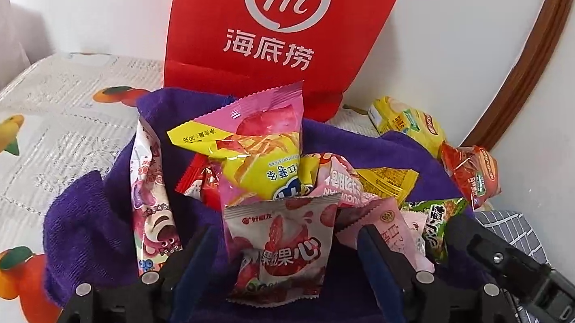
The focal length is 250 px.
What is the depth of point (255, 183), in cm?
13.3
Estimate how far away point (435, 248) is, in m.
0.202
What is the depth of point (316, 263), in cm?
14.2
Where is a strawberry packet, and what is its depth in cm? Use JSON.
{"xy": [282, 253], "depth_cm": 13.5}
